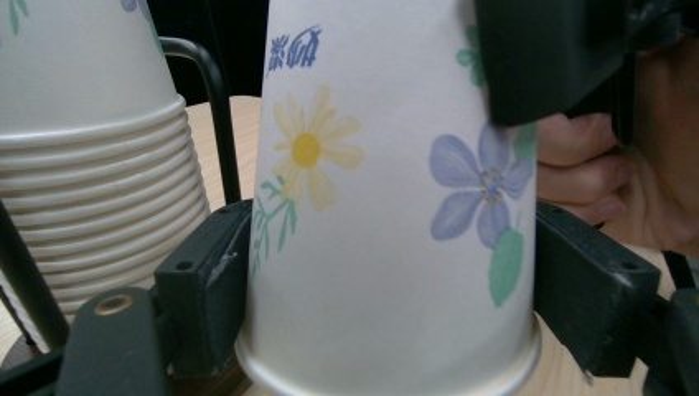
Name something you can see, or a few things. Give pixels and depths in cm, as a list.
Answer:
- cup [371, 205]: 5.4 cm

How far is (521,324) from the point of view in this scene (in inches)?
2.57

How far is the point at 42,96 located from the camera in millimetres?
90

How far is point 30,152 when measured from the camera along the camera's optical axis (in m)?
0.092

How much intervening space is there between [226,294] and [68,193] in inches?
2.51

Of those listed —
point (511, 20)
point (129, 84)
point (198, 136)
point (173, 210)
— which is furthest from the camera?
point (198, 136)

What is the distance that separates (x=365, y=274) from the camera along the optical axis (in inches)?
2.19

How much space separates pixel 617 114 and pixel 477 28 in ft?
0.249

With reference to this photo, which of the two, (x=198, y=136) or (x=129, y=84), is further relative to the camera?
(x=198, y=136)

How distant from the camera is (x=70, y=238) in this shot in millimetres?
104

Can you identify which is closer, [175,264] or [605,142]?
[175,264]

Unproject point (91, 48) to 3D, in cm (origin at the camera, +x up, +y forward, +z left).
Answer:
(4.0, 9.5, 6.9)

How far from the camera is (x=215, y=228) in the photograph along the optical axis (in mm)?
79

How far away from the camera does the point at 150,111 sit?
111 millimetres

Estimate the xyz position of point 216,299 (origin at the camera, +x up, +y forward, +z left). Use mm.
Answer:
(-19, 68, 25)

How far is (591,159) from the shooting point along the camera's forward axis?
138 millimetres

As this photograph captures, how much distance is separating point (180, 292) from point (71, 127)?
2.55 inches

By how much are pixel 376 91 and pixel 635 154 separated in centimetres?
14.7
